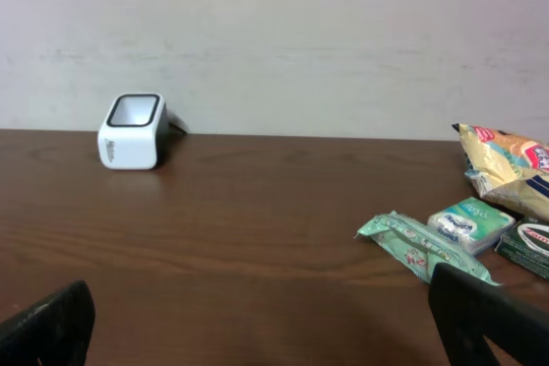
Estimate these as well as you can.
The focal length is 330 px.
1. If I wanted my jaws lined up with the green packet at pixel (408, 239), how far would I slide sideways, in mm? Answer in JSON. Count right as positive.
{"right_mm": 145}
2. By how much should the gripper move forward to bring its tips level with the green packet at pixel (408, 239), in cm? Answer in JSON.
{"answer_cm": 18.6}
